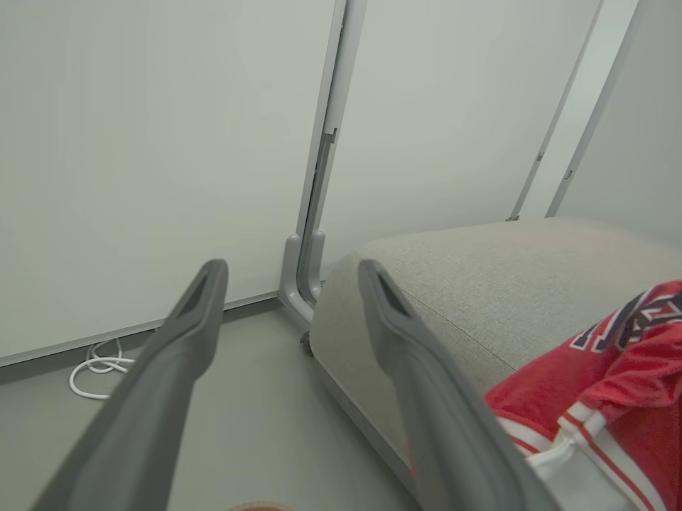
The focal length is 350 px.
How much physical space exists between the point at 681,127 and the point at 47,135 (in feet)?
5.373

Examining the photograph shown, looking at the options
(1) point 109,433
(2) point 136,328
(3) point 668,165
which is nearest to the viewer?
(1) point 109,433

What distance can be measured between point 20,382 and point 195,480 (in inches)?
15.65

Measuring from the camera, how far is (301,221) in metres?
0.849

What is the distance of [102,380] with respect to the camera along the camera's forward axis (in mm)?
639

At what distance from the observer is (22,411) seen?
543mm

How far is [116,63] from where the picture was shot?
0.466m

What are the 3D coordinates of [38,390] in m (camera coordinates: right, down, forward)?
(-0.561, 0.255, 0.585)

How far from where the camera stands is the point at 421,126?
3.120 ft

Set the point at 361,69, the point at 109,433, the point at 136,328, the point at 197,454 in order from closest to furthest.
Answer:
the point at 109,433 < the point at 197,454 < the point at 136,328 < the point at 361,69

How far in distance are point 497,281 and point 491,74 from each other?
2.556 ft

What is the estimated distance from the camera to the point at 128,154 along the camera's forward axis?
0.533m

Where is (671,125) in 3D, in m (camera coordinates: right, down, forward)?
(1.037, -0.409, 1.129)

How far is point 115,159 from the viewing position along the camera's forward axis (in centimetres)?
52.3

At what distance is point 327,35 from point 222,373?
2.375ft

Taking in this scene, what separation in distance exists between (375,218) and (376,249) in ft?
1.384

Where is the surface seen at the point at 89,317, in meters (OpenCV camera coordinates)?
(-0.476, 0.119, 0.613)

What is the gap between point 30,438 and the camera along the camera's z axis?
512 millimetres

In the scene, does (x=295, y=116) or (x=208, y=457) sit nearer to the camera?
(x=208, y=457)

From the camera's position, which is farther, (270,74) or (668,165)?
(668,165)

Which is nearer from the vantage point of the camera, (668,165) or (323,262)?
(323,262)

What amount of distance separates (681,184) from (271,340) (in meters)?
1.344

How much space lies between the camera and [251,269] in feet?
2.673
